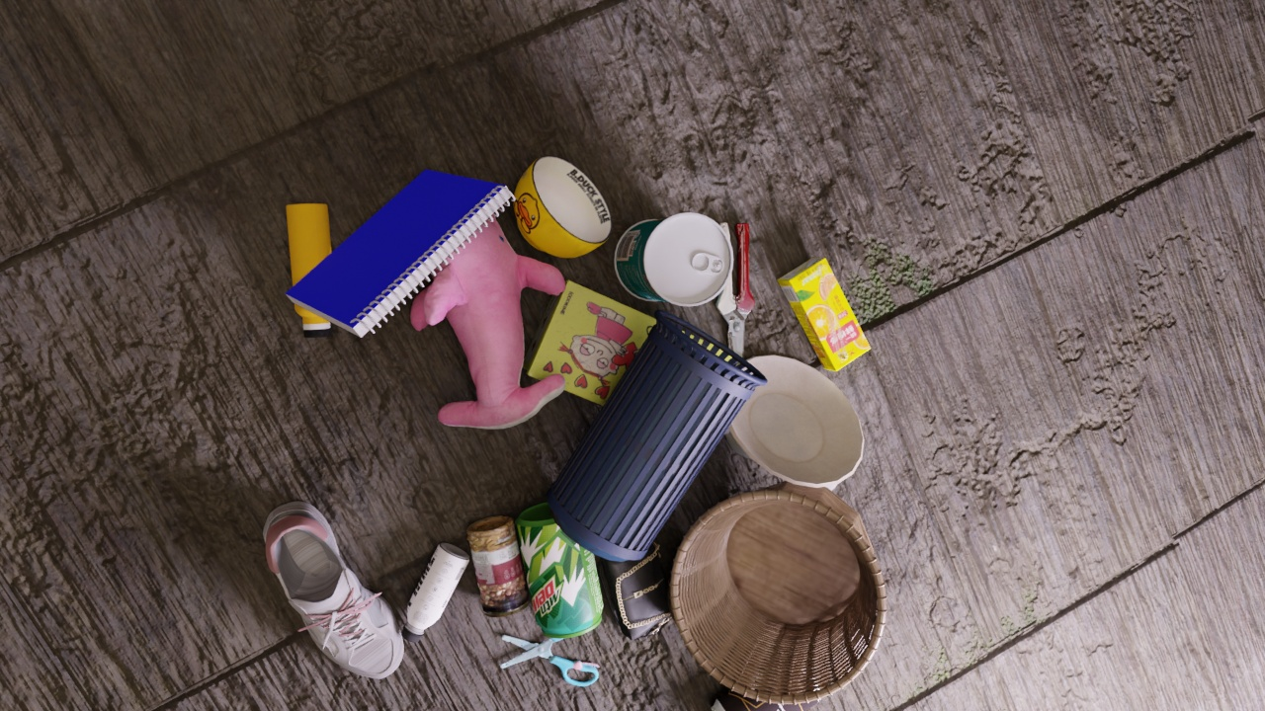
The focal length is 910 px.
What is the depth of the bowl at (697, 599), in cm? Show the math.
Edge pixels: (694, 559), (694, 654)
True span ≈ 11.8 cm
Apparent span = 654 - 559 = 95 px
Distance from the camera = focal length × true span / apparent span = 910 × 11.8 / 95 = 113.0 cm
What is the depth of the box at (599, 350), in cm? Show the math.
Edge pixels: (610, 297), (567, 393)
True span ≈ 12.3 cm
Apparent span = √((610 - 567)² + (393 - 297)²) = 105 px
Distance from the camera = focal length × true span / apparent span = 910 × 12.3 / 105 = 106.6 cm
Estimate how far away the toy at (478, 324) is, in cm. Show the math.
Edge pixels: (496, 219), (495, 429)
True span ≈ 22.6 cm
Apparent span = √((496 - 495)² + (429 - 219)²) = 210 px
Distance from the camera = focal length × true span / apparent span = 910 × 22.6 / 210 = 97.9 cm
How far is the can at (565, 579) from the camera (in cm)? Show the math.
Edge pixels: (546, 503), (572, 637)
True span ≈ 16.2 cm
Apparent span = √((572 - 546)² + (637 - 503)²) = 136 px
Distance from the camera = focal length × true span / apparent span = 910 × 16.2 / 136 = 108.4 cm
